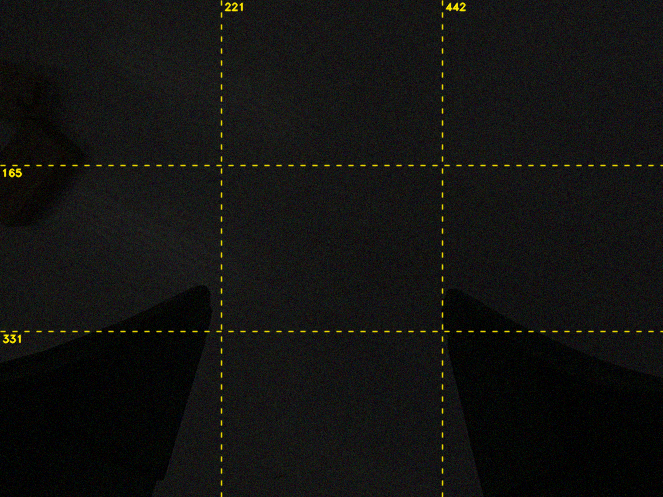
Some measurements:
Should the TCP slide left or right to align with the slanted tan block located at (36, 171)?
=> left
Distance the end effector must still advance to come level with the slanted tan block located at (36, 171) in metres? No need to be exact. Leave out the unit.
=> 0.10
